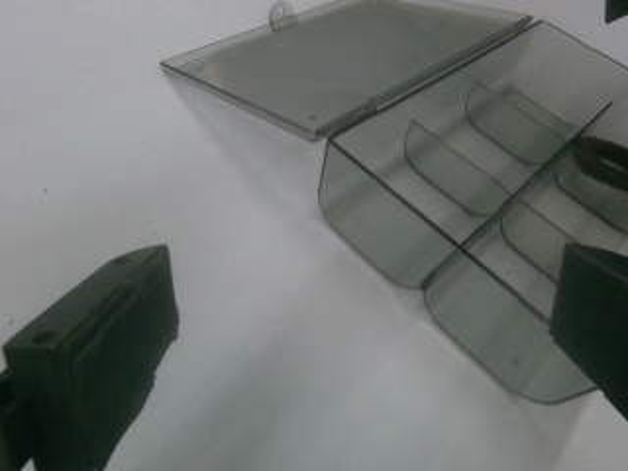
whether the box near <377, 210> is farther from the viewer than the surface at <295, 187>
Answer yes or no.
no
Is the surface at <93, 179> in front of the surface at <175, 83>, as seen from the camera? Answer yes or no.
yes
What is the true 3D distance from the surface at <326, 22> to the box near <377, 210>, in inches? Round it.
8 inches
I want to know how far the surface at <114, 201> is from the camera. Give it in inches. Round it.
7 inches
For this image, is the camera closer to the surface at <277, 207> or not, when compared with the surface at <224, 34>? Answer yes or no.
yes
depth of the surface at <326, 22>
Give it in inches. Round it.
12 inches
